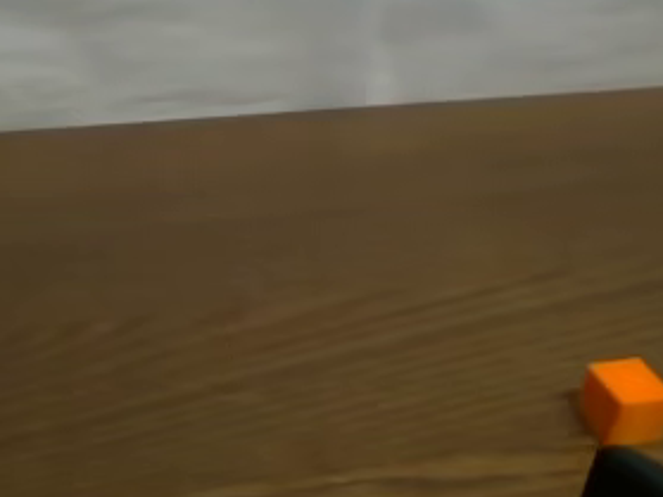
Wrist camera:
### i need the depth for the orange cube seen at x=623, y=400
Approximately 35.1 centimeters.

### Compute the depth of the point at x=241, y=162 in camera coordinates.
Depth: 57.1 centimeters.

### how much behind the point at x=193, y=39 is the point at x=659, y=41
My estimate is 13.5 centimeters.

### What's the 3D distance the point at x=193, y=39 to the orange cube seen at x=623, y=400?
I get 41.0 centimeters.

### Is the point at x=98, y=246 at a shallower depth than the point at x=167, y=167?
yep

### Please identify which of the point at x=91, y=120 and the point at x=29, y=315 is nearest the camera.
Closer: the point at x=29, y=315

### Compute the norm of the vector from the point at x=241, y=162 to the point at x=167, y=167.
Around 5.5 centimeters, point to point.

